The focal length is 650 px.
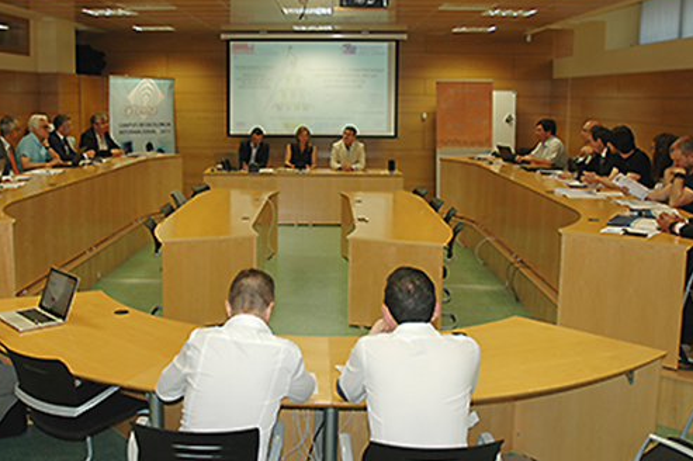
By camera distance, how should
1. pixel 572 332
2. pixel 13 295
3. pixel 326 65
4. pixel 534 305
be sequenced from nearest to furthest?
pixel 572 332, pixel 13 295, pixel 534 305, pixel 326 65

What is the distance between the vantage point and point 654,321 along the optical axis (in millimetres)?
4241

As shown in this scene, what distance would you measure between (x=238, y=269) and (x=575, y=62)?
8.24 m

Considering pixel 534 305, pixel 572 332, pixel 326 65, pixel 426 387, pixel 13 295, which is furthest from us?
pixel 326 65

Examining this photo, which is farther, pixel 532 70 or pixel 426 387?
pixel 532 70

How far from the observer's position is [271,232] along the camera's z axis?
835 cm

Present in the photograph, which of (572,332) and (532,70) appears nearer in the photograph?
(572,332)

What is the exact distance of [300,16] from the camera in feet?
31.0

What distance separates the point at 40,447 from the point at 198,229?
2.27 metres

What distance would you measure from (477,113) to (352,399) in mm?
9481

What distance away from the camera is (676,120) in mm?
7925

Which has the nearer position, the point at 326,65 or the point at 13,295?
the point at 13,295

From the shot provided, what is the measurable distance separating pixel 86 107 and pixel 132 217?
12.5 feet

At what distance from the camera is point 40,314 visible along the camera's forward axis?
11.2 ft

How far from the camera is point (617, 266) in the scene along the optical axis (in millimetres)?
4325

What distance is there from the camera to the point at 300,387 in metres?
2.39

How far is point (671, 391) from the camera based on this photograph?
13.5 ft

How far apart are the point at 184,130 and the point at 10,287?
25.8 feet

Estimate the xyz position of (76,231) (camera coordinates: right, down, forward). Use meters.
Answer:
(-2.70, 0.01, 6.31)

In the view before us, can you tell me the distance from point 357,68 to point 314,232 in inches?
143

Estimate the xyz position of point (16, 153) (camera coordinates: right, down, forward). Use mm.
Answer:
(-3656, -844, 6880)

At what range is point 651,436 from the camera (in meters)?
2.66

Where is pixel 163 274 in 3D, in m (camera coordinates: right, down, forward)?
(-1.48, 0.36, 5.18)
